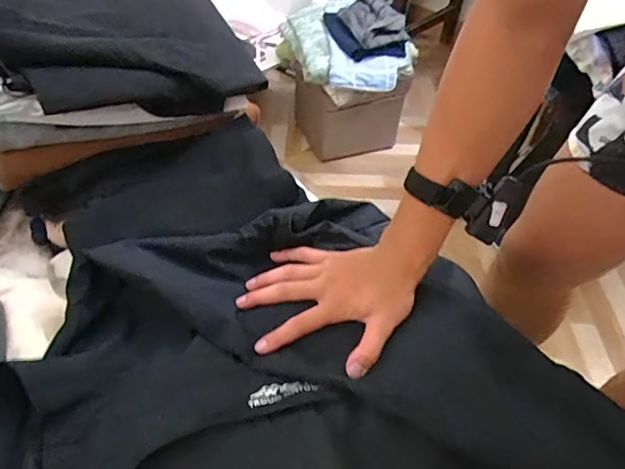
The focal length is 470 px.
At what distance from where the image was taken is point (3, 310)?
0.491 m

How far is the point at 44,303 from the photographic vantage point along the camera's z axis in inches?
20.93

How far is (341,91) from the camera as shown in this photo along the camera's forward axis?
144.9cm

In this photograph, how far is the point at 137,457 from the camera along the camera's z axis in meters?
0.391

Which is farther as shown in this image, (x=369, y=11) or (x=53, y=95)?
(x=369, y=11)

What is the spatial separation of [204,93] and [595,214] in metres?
0.538

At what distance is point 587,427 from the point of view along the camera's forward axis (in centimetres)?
50.9

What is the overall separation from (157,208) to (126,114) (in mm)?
138

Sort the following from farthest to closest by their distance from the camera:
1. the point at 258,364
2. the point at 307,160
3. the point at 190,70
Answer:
the point at 307,160 > the point at 190,70 > the point at 258,364

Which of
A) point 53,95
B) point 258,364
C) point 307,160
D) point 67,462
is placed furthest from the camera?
point 307,160

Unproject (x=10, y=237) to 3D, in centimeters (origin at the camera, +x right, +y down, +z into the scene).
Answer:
(-49.3, 0.5, 71.6)

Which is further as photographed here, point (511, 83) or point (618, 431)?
point (618, 431)

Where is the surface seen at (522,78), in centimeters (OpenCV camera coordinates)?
(17.6, -13.3, 41.9)

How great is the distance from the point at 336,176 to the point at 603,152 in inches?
45.79

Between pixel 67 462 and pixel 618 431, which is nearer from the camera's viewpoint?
pixel 67 462

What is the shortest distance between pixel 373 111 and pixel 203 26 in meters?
1.114

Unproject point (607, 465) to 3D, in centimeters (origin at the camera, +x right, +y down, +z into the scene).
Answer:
(28.1, 22.2, 48.7)

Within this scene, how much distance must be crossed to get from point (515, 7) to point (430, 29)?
6.819ft

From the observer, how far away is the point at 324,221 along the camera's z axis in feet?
1.950

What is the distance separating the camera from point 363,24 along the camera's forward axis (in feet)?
4.862

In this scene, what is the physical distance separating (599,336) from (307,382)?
1.122 meters

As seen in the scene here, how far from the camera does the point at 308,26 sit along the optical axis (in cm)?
158.1

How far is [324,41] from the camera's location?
151.6 centimetres
